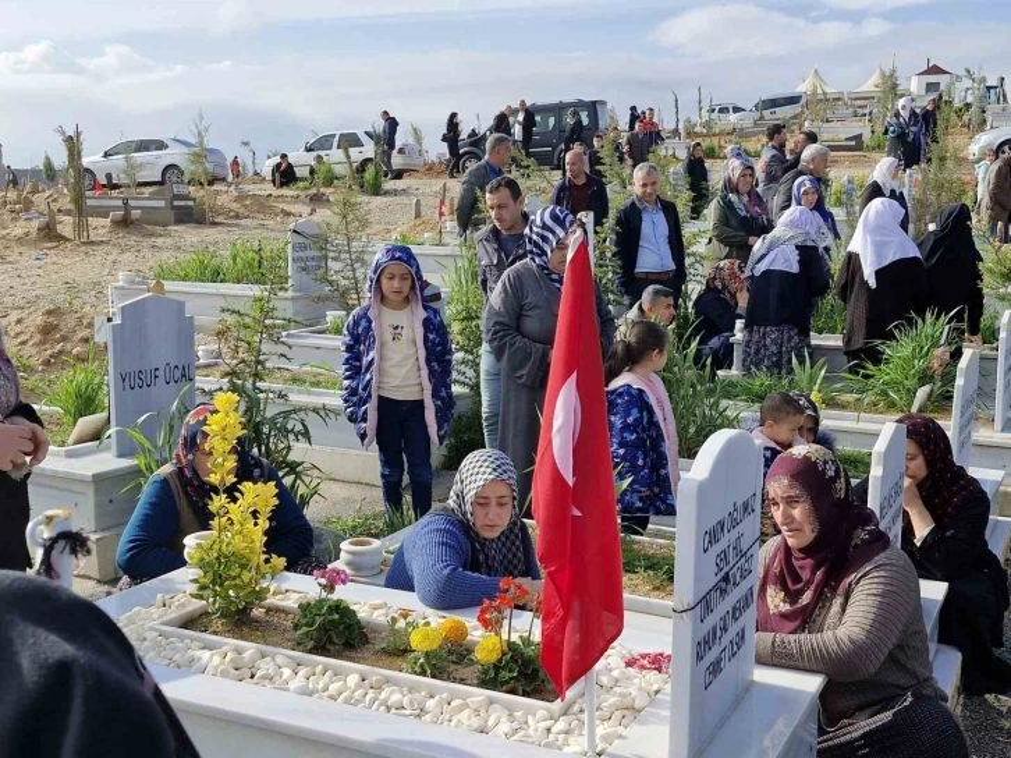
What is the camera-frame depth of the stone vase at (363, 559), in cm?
485.2
